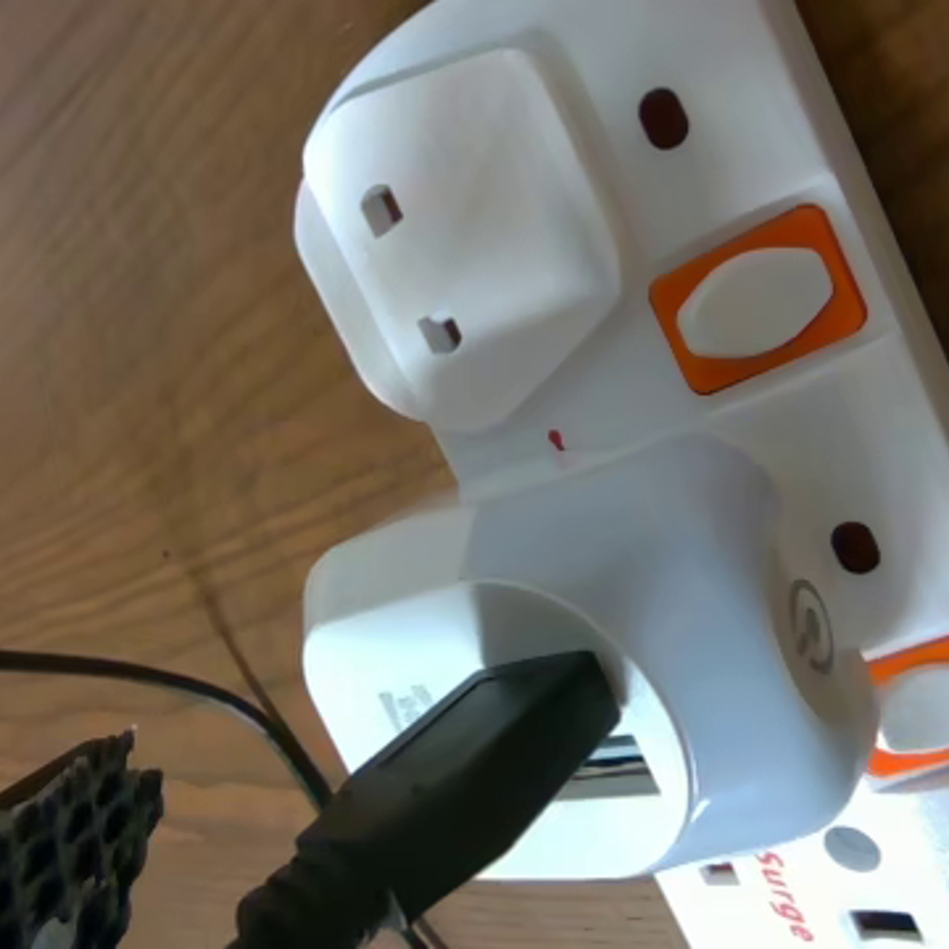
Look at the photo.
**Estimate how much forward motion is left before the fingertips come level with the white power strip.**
~3.2 centimetres

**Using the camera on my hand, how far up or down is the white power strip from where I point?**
up: 5.1 centimetres

